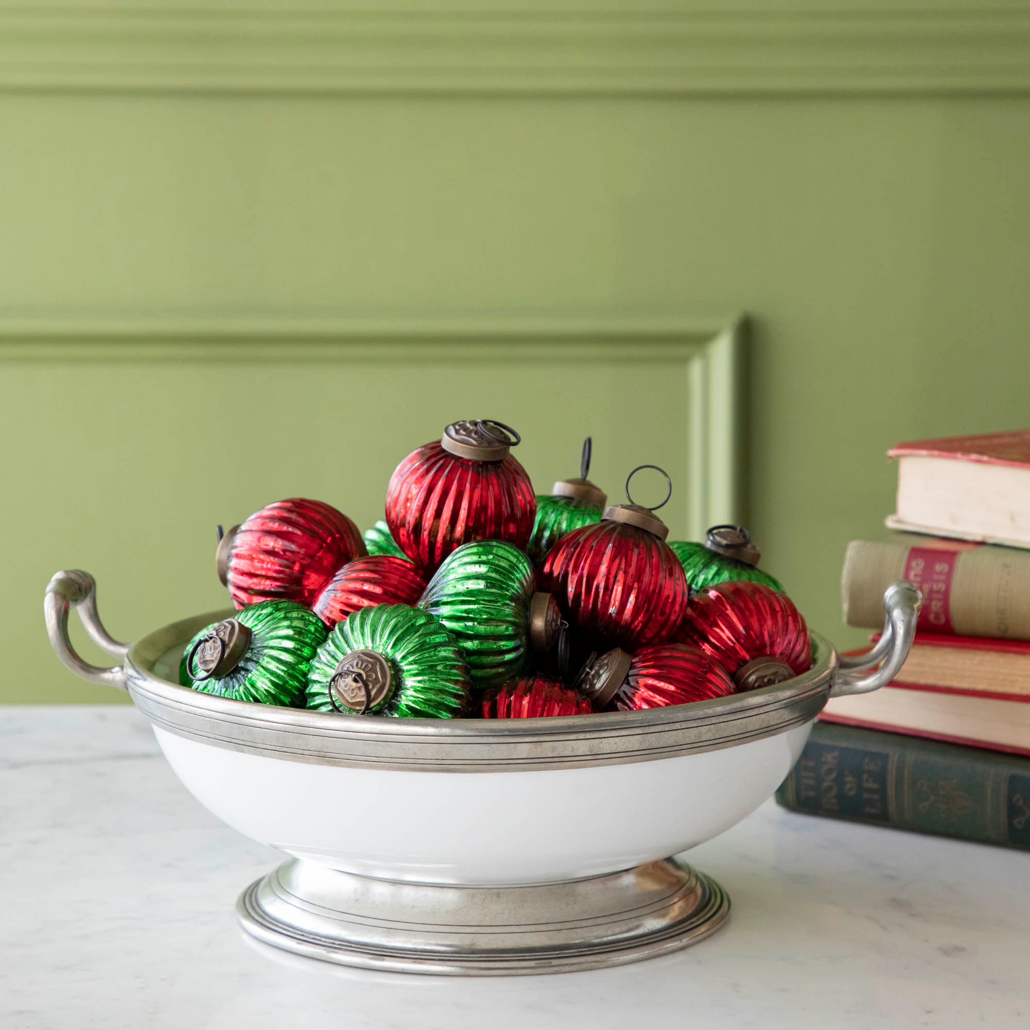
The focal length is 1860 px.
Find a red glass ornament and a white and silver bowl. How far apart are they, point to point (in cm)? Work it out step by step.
Red glass ornament: pixel (652, 679), depth ≈ 83.4 cm
White and silver bowl: pixel (478, 805), depth ≈ 79.3 cm
Gap across the image ≈ 9.2 cm
Depth gap = 83.4 - 79.3 = 4.1 cm
Total distance = √(gap across the image² + depth gap²) = √(9.2² + 4.1²) = 10.1 cm
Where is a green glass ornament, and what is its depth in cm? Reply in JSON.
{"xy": [390, 666], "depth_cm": 80.2}
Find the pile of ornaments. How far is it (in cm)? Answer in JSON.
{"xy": [489, 599], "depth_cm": 83.3}
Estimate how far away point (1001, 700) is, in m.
1.031
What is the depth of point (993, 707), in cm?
103.1
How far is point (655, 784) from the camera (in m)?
0.810
